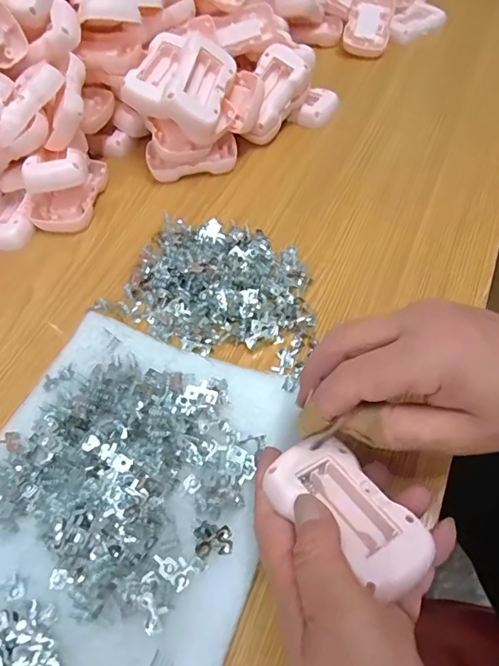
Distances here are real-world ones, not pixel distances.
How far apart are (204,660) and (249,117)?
44.2 cm

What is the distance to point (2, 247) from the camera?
418 millimetres

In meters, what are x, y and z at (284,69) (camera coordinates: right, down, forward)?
(0.036, -0.270, 0.477)

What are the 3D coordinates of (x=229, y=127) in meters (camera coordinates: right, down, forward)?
(-0.019, -0.205, 0.463)

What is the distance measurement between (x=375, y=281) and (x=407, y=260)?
3.7cm

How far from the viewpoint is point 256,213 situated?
17.16 inches

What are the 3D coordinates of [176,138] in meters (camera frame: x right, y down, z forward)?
(-0.070, -0.187, 0.446)

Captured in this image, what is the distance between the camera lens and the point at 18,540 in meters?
0.271

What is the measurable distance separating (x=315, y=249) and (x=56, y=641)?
12.74 inches

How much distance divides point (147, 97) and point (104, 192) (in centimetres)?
10.0

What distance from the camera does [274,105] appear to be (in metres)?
0.472

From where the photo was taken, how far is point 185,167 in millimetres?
454

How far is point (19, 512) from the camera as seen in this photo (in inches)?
11.00

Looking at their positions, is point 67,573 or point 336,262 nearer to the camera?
point 67,573

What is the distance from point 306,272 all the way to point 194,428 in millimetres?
164

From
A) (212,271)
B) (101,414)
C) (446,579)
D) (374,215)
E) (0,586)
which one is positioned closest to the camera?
(0,586)

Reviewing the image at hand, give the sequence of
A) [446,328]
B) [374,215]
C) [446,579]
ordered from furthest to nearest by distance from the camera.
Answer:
[446,579], [374,215], [446,328]

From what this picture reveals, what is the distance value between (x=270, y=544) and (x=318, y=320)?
17.2 cm

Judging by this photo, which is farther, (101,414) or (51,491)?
(101,414)

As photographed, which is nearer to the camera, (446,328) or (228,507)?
(446,328)

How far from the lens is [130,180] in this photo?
0.470 m

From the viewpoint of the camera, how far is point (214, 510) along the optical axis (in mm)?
269

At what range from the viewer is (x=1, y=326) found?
1.237 feet
